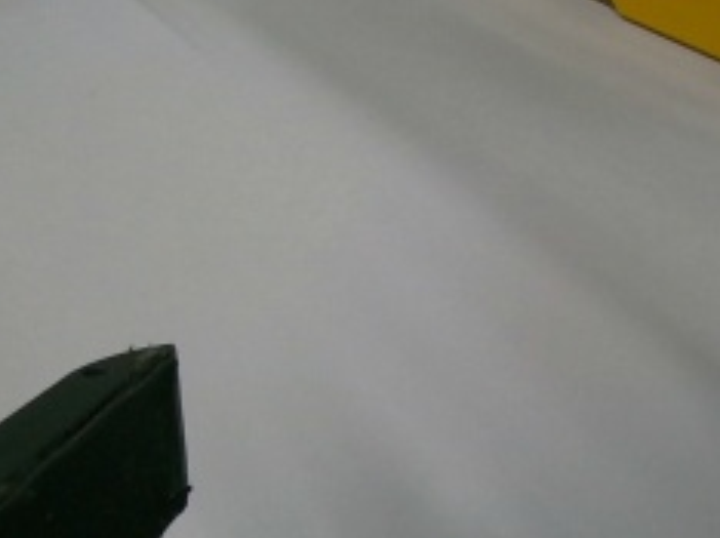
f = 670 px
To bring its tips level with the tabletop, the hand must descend 2.2in.
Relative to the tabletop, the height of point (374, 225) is 0.0in.
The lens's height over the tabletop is 5.9in.
